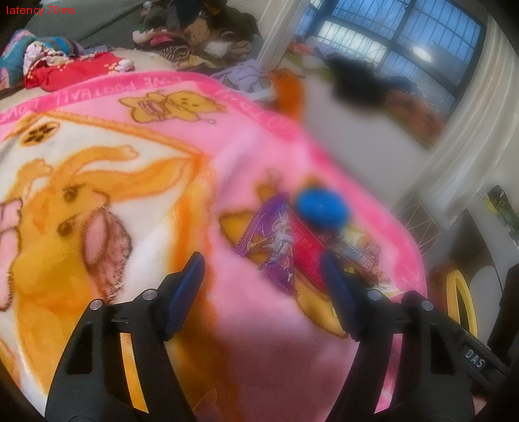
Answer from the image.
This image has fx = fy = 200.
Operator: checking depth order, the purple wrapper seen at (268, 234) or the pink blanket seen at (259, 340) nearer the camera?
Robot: The pink blanket
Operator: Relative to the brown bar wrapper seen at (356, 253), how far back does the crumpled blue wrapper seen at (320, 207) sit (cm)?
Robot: 3.9 cm
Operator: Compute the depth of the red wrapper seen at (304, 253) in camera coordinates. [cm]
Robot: 16.9 cm
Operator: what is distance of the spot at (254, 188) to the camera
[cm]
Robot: 23.3 cm
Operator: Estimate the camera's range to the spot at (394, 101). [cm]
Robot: 101.2 cm
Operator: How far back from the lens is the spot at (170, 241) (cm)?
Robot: 13.2 cm
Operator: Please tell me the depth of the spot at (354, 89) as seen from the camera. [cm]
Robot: 113.4 cm
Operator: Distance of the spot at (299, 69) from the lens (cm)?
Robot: 135.8 cm
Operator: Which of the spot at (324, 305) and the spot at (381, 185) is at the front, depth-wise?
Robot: The spot at (324, 305)
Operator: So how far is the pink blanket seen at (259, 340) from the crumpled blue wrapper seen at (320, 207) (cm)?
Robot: 15.1 cm
